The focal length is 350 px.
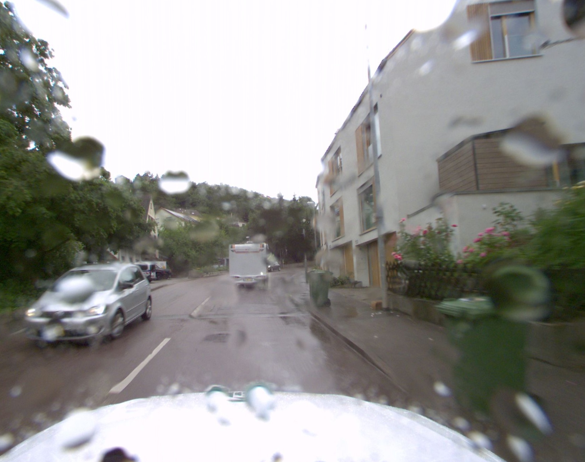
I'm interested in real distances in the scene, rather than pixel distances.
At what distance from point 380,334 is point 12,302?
1159 cm

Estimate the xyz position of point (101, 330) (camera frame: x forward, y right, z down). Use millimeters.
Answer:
(6361, -3890, 1989)

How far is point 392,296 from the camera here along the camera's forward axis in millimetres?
8749

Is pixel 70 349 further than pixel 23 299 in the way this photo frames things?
No

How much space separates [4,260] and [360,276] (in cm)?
1595

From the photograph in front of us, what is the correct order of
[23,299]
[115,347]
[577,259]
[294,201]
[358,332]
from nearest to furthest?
[577,259] → [115,347] → [358,332] → [23,299] → [294,201]

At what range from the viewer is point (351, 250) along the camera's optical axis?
67.0 ft

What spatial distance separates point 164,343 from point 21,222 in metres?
8.23

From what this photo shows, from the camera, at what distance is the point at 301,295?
14.6 m

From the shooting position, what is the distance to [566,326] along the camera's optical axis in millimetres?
4885

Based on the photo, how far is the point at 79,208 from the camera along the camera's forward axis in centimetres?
1132

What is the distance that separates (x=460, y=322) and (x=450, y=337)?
25cm

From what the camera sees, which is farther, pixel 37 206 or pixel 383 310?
pixel 37 206

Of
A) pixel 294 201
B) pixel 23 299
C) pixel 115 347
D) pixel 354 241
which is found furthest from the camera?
pixel 294 201

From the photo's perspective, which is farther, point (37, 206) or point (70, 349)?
point (37, 206)

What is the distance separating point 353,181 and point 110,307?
15.0 meters

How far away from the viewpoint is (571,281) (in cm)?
502

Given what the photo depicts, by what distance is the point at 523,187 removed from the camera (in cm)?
1184

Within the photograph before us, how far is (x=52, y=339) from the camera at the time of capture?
5898mm

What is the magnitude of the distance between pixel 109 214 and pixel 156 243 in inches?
1854

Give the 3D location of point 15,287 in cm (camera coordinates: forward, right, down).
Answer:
(1113, -1018, 202)

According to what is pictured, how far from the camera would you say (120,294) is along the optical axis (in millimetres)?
7117

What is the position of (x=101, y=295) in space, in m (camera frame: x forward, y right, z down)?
(6.47, -3.93, 1.29)
